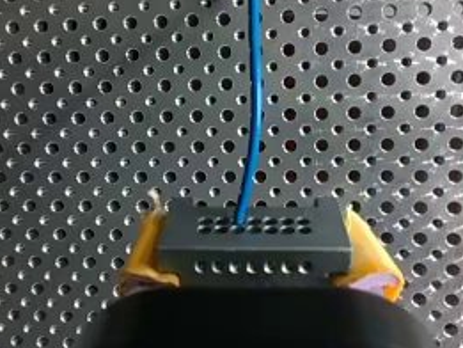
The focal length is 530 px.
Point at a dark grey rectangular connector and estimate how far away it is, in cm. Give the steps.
Pixel: (282, 251)
Opposite edges: (160, 242), (348, 242)
Apparent size = 348 - 160 = 188 px
Actual size ≈ 4.0 cm
Distance from the camera = focal length · actual size / apparent size = 530 · 4.0 / 188 = 11.3 cm
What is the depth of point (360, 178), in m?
0.337
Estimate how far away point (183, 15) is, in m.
0.335
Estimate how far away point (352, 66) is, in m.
0.326
